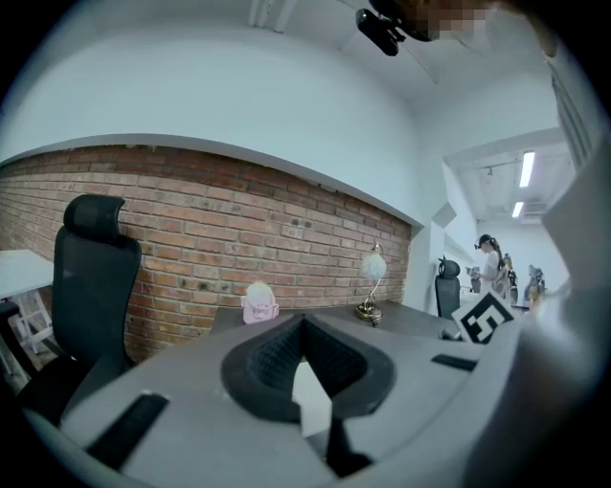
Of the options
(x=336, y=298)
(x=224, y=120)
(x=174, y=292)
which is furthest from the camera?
(x=336, y=298)

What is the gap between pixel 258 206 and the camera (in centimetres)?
63.5

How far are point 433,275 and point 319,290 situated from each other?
1.066 m

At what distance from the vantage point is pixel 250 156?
0.531 metres

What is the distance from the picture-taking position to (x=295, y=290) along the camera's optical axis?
2.334ft

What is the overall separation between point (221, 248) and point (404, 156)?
4.756ft

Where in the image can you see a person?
(492, 262)

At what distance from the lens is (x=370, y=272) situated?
2.163 feet

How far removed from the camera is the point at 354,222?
87.7 cm

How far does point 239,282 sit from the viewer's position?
1.971ft

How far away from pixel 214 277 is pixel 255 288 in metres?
0.230

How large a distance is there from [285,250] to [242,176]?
0.405 meters

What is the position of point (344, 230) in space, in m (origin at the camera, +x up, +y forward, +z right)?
(0.083, 0.841, 0.231)

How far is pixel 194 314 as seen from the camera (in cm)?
51.0

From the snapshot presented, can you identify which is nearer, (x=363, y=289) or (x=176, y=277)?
(x=176, y=277)

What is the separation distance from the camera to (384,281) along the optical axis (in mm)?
1011

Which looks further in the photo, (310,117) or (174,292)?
(310,117)

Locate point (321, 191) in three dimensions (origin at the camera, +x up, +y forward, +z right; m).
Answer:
(0.291, 0.774, 0.088)
